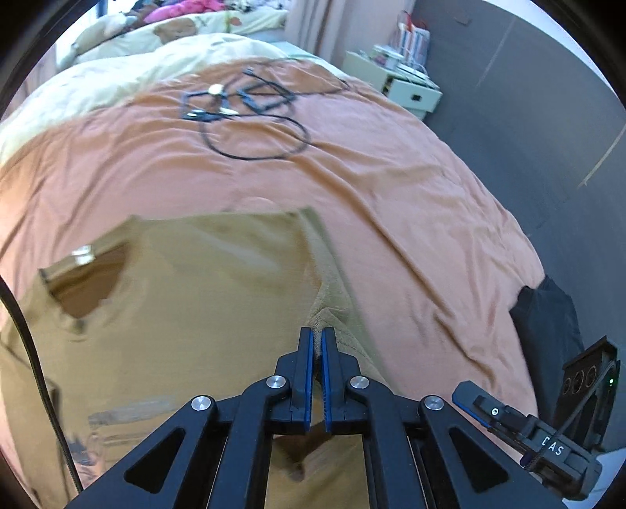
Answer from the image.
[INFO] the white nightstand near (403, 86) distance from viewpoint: 812 millimetres.
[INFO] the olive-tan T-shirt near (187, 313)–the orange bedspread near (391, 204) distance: 268 millimetres.
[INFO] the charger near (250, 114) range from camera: 352 millimetres.
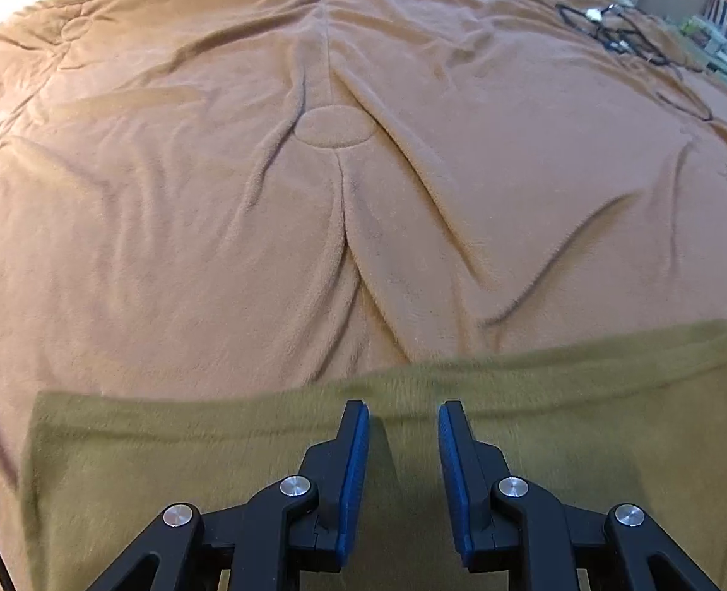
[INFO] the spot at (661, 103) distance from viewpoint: 306 millimetres.
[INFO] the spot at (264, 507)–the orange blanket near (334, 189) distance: 161 millimetres.
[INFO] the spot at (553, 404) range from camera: 131 millimetres.
